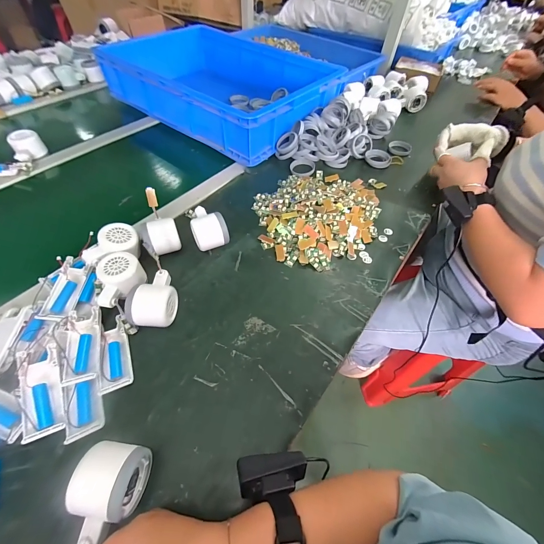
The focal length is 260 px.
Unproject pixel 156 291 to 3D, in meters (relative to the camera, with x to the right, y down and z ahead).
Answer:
(-0.162, 0.028, 0.372)

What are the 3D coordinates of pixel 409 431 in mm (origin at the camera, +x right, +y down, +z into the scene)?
(504, 582, 968)

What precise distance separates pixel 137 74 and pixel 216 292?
63.9 cm

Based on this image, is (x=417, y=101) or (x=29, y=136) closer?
(x=29, y=136)

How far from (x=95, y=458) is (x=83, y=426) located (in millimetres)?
64

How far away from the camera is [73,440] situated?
30.4 centimetres

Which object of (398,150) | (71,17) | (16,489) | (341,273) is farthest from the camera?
(71,17)

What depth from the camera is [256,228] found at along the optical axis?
519 millimetres

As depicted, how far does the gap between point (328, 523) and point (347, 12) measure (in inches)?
56.97

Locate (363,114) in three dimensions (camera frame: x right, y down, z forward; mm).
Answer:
(261, -453, 760)

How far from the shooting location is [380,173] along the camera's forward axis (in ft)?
2.14

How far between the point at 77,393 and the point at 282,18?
1501mm

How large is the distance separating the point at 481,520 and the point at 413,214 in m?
0.48

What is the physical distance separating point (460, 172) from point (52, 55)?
1265mm

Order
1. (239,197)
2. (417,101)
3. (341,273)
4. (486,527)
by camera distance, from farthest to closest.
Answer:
(417,101)
(239,197)
(341,273)
(486,527)

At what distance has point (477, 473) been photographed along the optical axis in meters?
0.92

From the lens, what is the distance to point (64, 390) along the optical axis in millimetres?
329

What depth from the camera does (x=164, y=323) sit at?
1.208ft

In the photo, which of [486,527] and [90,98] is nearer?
[486,527]

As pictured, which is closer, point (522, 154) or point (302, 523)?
point (302, 523)

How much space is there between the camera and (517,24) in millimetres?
1438

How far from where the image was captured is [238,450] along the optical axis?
0.31 m

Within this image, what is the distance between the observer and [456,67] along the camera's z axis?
40.85 inches
